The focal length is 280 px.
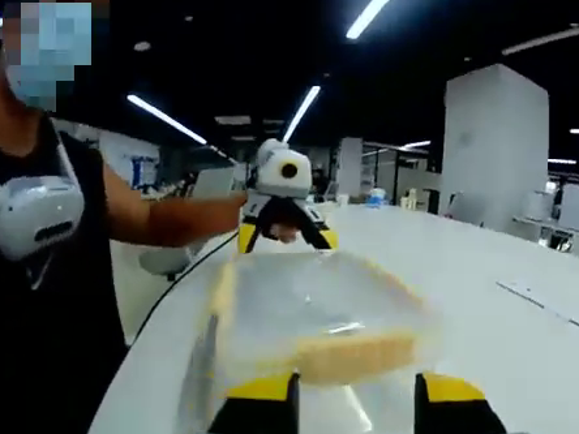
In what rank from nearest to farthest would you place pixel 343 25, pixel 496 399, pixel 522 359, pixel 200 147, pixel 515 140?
pixel 496 399 → pixel 522 359 → pixel 515 140 → pixel 343 25 → pixel 200 147

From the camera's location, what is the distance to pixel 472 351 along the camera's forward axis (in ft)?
0.697

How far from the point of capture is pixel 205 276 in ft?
1.540

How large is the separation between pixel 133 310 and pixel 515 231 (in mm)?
3793

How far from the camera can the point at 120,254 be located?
9.363 feet

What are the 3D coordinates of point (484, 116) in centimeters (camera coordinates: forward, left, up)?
(249.8, -218.0, 130.2)

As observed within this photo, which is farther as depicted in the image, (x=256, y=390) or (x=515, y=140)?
(x=515, y=140)

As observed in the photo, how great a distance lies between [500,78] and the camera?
2.193 m

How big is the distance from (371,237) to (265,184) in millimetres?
523

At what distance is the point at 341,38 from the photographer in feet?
9.707

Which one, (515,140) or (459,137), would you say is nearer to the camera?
(515,140)

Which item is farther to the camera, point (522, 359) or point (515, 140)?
point (515, 140)

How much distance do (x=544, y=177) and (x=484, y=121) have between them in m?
1.130

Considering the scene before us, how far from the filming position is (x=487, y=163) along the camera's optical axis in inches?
98.20

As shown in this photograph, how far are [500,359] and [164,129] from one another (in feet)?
24.256

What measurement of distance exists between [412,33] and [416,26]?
14.4 cm

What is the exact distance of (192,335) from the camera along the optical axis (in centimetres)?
27.6

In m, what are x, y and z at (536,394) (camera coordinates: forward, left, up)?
(0.124, -0.204, -0.148)

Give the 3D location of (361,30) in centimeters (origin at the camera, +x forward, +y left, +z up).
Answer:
(243.1, -63.0, 207.1)

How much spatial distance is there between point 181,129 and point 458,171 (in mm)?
6142

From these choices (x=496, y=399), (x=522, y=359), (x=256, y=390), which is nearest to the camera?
(x=256, y=390)

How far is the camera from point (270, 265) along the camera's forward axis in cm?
26.2

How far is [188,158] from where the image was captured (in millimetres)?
6710
